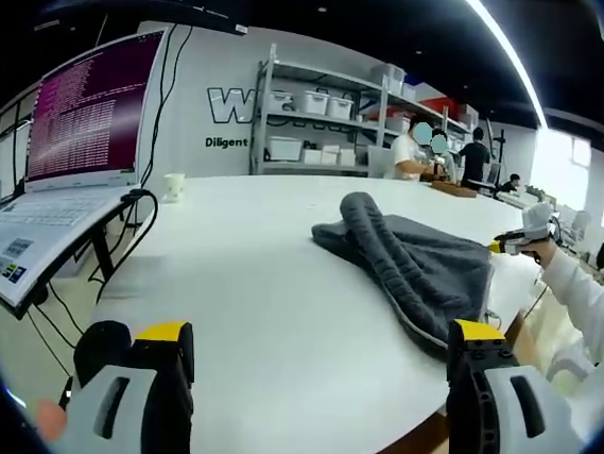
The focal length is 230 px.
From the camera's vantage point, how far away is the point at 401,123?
9.085 ft

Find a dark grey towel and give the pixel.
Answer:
(415, 259)

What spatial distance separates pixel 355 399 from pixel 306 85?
321.0 cm

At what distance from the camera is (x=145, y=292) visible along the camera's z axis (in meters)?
0.241

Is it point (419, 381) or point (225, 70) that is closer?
point (419, 381)

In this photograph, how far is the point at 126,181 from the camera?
23.2cm

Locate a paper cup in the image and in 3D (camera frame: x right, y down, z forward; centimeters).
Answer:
(172, 187), at (-40.3, -12.0, 60.6)

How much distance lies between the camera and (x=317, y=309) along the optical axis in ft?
0.844

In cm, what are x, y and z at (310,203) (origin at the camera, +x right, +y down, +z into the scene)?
(2.7, -7.4, 71.2)

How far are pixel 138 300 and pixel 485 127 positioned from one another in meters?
7.443

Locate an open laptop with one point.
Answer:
(80, 131)

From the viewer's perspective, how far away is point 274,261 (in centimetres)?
36.1

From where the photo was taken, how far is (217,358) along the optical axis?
0.176 m

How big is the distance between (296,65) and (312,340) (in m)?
2.511

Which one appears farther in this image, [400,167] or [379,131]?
[379,131]

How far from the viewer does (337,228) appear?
1.482ft

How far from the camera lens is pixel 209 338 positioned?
198 mm

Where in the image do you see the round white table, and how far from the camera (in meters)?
(260, 290), 0.285 meters

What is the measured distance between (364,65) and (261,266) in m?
3.751

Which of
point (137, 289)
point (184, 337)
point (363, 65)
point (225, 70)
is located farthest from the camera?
point (363, 65)

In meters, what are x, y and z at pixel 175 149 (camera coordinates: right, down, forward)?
(-1.528, -0.916, 2.274)
